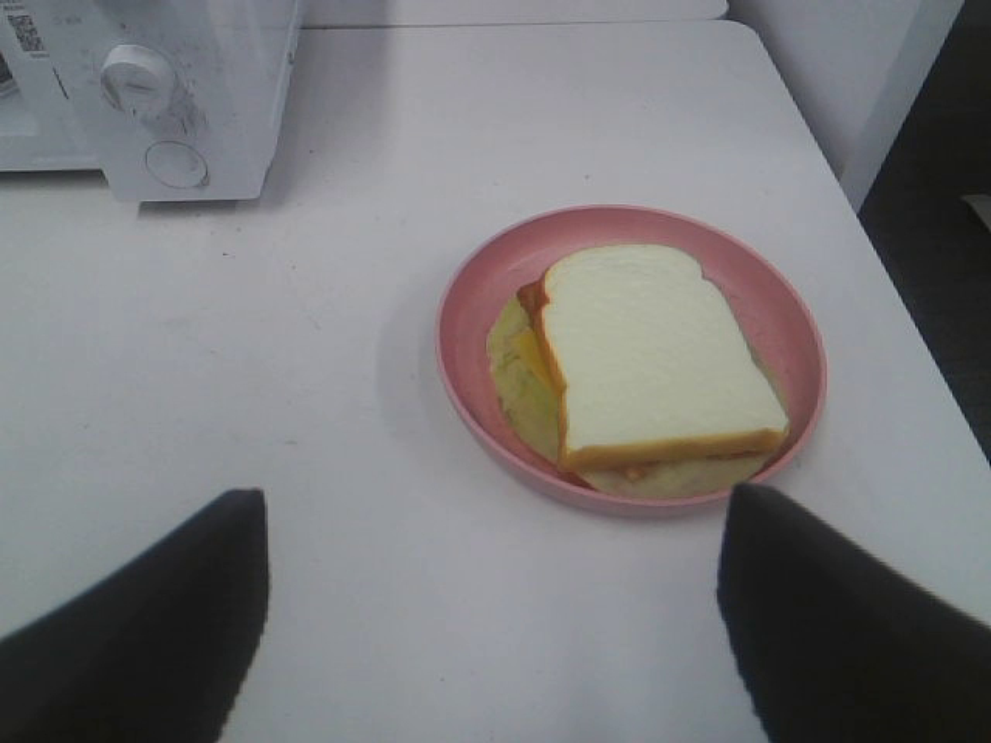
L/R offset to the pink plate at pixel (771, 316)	Right 0.167 metres
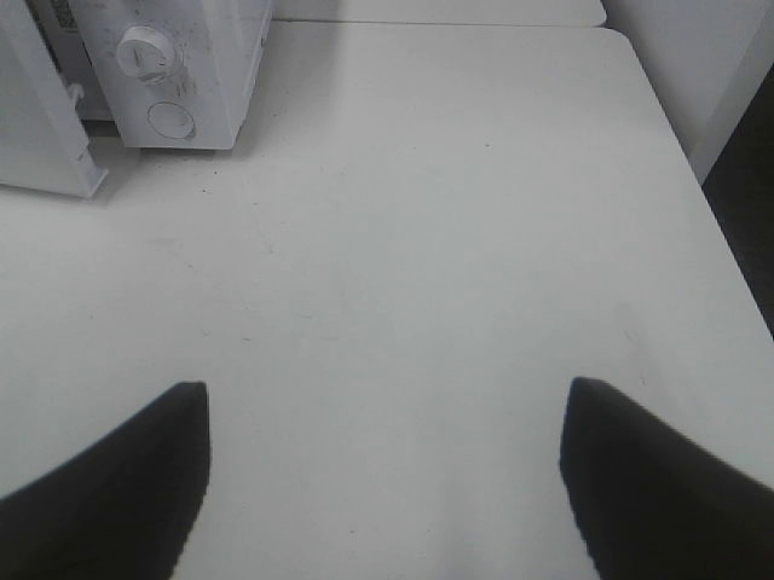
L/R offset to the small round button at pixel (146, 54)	Left 0.162 metres
